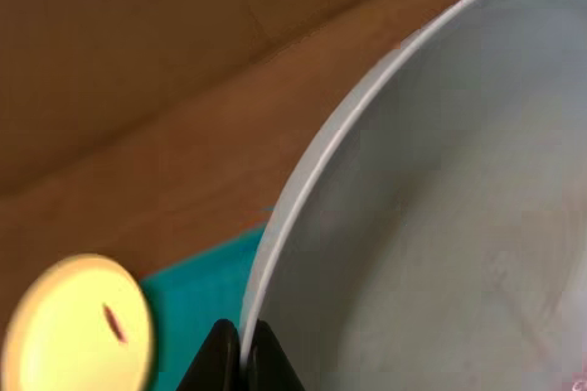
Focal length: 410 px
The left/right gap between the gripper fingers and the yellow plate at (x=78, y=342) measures 172 mm left.
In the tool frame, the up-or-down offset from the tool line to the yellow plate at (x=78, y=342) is 253 mm down.
